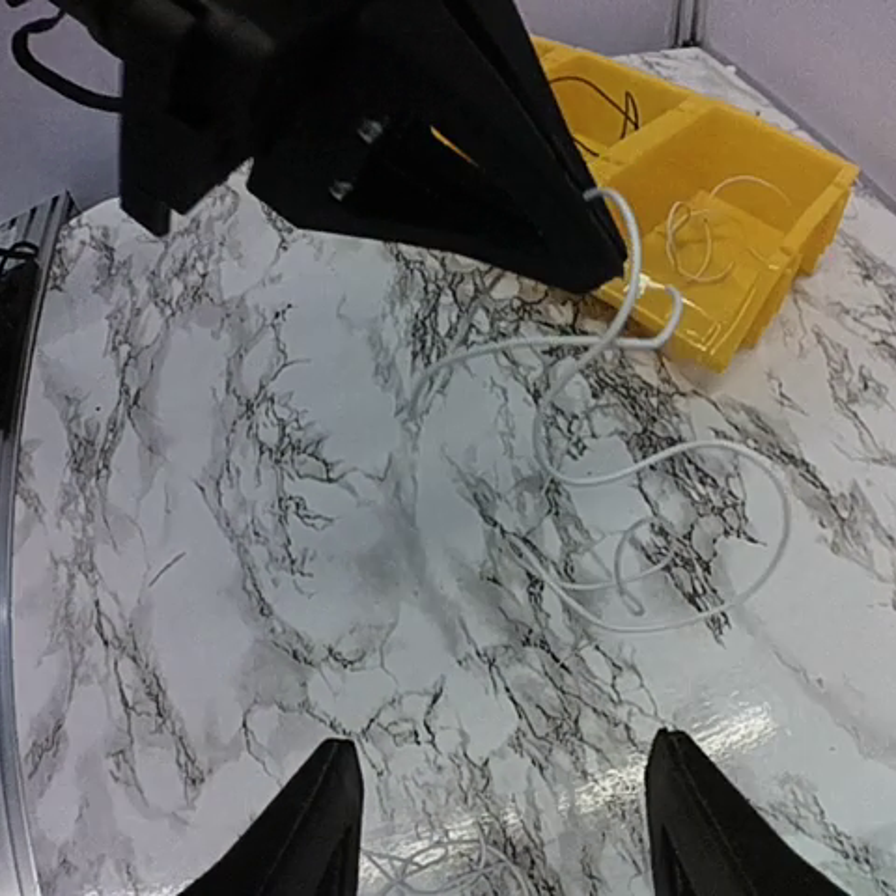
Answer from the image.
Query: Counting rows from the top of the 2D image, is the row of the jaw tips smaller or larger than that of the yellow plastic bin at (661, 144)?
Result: The row number is larger for the jaw tips.
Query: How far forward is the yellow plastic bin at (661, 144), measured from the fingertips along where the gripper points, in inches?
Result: 13.9 in more.
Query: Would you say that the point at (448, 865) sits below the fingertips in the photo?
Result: Yes.
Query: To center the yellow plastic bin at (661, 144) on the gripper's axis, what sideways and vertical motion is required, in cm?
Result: You'd move 10.3 cm to the right and 9.5 cm up.
